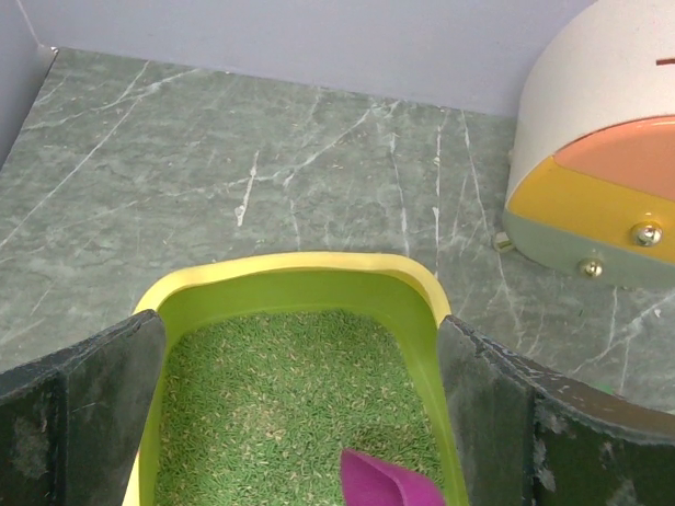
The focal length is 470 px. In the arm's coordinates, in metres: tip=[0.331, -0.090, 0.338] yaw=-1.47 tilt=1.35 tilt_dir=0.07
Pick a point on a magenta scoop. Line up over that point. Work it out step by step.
Magenta scoop: pixel (392, 497)
Going straight down, the gripper lands at: (273, 435)
Error right in the image ≈ 0.081 m
Error up in the image ≈ -0.050 m
Image right, in the arm's axes = (cos(yaw), sin(yaw)) = (cos(-1.47), sin(-1.47)) = (0.101, -0.995)
Image up, in the arm's axes = (-sin(yaw), cos(yaw)) = (0.995, 0.101)
Move = error right * image right + error up * image up = 0.081 * (0.101, -0.995) + (-0.050) * (0.995, 0.101) = (-0.042, -0.086) m
Goal = tip + move = (0.331, -0.090) + (-0.042, -0.086) = (0.289, -0.176) m
Length of the move = sqrt((-0.042)^2 + (-0.086)^2) = 0.096 m
Already lined up (within 0.02 m)? 0.096 >= 0.02, so no
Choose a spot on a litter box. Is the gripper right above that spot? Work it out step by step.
Litter box: pixel (379, 285)
Going straight down, the gripper lands at: (273, 435)
Error right in the image ≈ 0.083 m
Error up in the image ≈ 0.114 m
Image right, in the arm's axes = (cos(yaw), sin(yaw)) = (cos(-1.47), sin(-1.47)) = (0.101, -0.995)
Image up, in the arm's axes = (-sin(yaw), cos(yaw)) = (0.995, 0.101)
Move = error right * image right + error up * image up = 0.083 * (0.101, -0.995) + 0.114 * (0.995, 0.101) = (0.122, -0.071) m
Goal = tip + move = (0.331, -0.090) + (0.122, -0.071) = (0.453, -0.161) m
Length of the move = sqrt(0.122^2 + (-0.071)^2) = 0.141 m
Lined up (within 0.02 m)? 0.141 >= 0.02, so no
